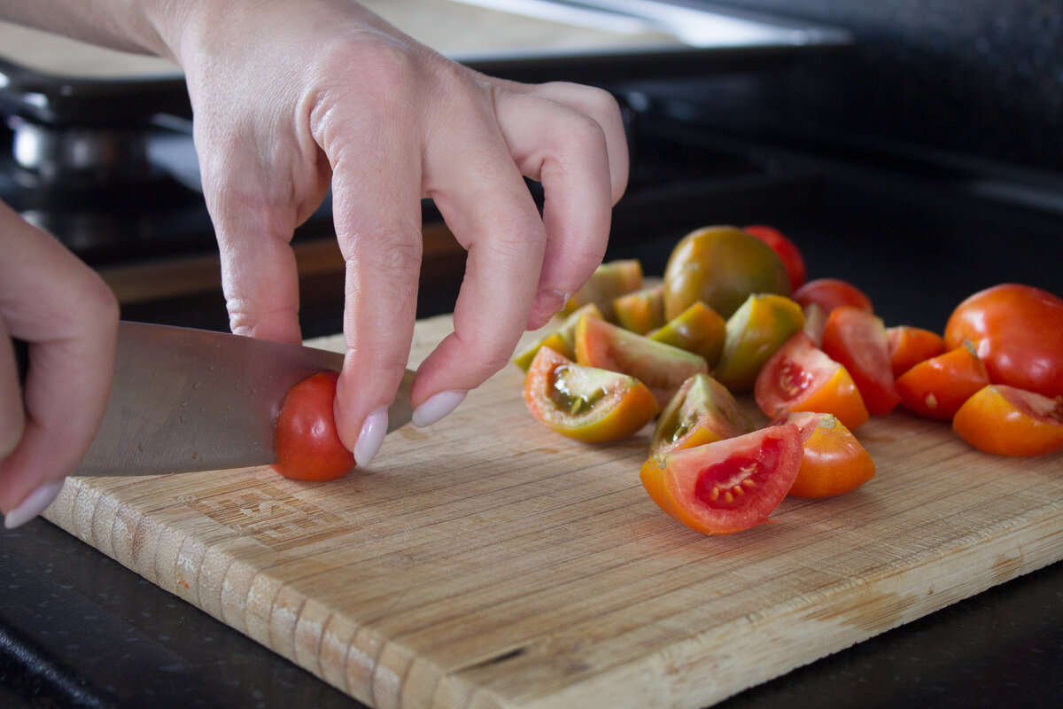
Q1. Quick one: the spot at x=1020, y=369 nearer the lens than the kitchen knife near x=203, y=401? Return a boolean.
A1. False

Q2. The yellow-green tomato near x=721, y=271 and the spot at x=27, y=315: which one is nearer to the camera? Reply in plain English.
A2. Between the yellow-green tomato near x=721, y=271 and the spot at x=27, y=315, the one more in the foreground is the spot at x=27, y=315.

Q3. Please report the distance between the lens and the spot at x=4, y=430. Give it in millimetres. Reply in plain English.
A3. From the lens, the spot at x=4, y=430 is about 318 mm away.

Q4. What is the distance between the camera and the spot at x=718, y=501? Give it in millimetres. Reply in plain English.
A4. The estimated depth of the spot at x=718, y=501 from the camera is 400 mm.

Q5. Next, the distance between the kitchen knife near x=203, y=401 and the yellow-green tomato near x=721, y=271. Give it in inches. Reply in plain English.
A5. The distance separating the kitchen knife near x=203, y=401 and the yellow-green tomato near x=721, y=271 is roughly 7.3 in.

